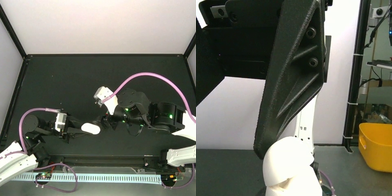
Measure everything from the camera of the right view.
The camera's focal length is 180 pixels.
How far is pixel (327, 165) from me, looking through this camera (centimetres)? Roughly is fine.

67 cm.

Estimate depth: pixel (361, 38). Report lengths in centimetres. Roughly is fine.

70 cm.

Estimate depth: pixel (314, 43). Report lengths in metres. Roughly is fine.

0.12 m.

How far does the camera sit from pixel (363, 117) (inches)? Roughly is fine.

117 in.

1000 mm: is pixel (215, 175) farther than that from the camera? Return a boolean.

False

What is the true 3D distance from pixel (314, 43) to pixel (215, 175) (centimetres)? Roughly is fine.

61 cm.

